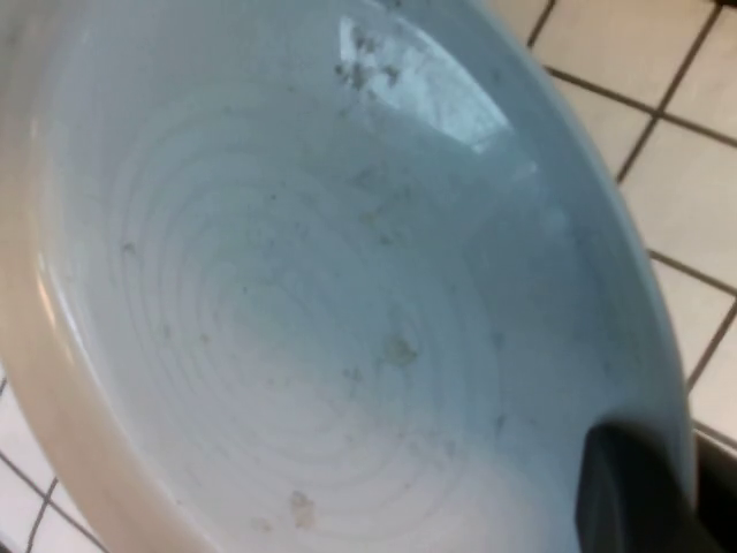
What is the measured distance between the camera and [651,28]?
0.26 m

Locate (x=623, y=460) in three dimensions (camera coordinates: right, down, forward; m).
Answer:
(0.037, 0.025, 0.099)

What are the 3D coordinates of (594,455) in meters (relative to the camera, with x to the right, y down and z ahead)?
(0.036, 0.026, 0.107)

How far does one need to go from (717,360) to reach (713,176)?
0.06 metres

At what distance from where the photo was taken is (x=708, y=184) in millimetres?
246

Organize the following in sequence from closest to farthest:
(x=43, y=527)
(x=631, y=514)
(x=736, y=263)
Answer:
(x=631, y=514)
(x=736, y=263)
(x=43, y=527)

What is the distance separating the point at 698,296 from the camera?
0.24 meters

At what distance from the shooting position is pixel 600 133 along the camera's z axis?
260 mm

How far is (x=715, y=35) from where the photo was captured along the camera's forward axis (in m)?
0.25

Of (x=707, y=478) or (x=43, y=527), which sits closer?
(x=707, y=478)

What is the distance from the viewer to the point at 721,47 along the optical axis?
0.810ft

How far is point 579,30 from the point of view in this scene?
265mm

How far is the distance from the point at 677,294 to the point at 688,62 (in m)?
0.08

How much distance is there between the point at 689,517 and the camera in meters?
0.09

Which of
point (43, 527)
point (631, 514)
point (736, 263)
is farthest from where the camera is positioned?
point (43, 527)

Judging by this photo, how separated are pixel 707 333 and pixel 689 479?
16.2cm

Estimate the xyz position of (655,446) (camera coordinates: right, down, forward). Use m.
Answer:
(0.044, 0.024, 0.105)

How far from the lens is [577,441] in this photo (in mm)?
144

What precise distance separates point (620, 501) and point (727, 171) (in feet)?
0.64

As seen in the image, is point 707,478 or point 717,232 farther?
point 717,232

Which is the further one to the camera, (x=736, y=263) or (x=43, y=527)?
(x=43, y=527)

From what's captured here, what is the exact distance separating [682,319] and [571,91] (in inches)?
3.69

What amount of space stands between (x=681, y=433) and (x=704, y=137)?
175mm
